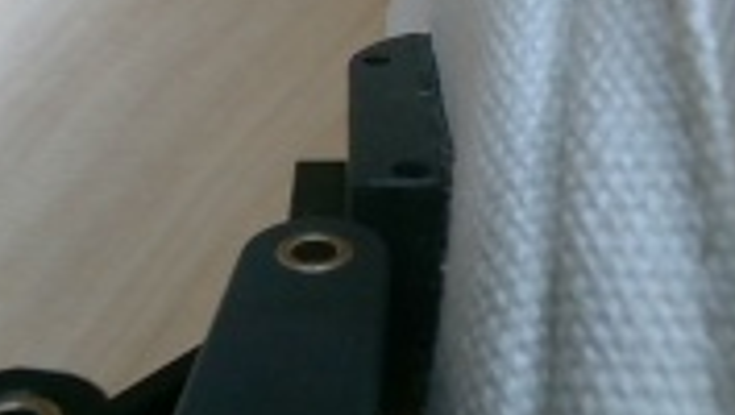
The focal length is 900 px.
> what depth is the spot at 64,134 at
Reply in plain English.
The spot at 64,134 is at a depth of 0.180 meters.
> Tell me by how much the spot at 213,192 is farther from the camera than the spot at 263,358. Reply in plain English.
Compared with the spot at 263,358, the spot at 213,192 is farther from the lens by 0.119 meters.
> Give me the direct distance from the spot at 263,358 to the spot at 64,134. Reply in plain English.
Going straight from the spot at 263,358 to the spot at 64,134 covers 0.127 meters.
> Work out how far the spot at 375,188 is from the camera's viewpoint. Reply in plain English.
Along the camera's viewing axis, the spot at 375,188 is 0.084 meters out.
> Who's farther from the camera here, the spot at 89,242 or the spot at 645,300? Reply in plain English.
Ranking the spot at 89,242 and the spot at 645,300 by depth, the farther comes out as the spot at 89,242.
> Taking depth into account, what's the distance between the spot at 213,192 and the spot at 375,188? Reply in plain English.
A string stretched from the spot at 213,192 to the spot at 375,188 would measure 0.107 meters.
> Camera-to-spot at 284,168 range? Reply in plain English.
Relative to the camera, the spot at 284,168 sits at a depth of 0.192 meters.
